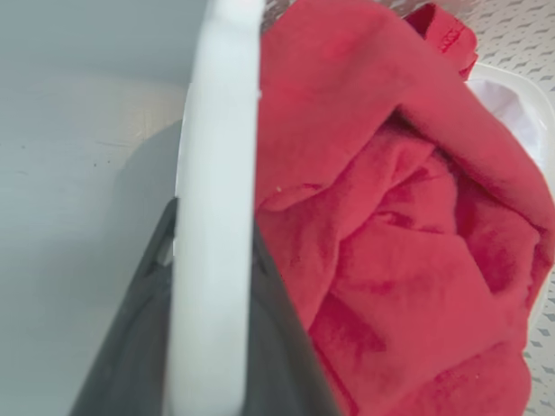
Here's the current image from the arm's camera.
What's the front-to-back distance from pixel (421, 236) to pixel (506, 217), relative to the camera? 32 mm
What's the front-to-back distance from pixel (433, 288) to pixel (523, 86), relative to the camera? 145 mm
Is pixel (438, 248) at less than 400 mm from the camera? yes
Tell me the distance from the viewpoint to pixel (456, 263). 147 mm
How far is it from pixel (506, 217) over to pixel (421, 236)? 51 mm
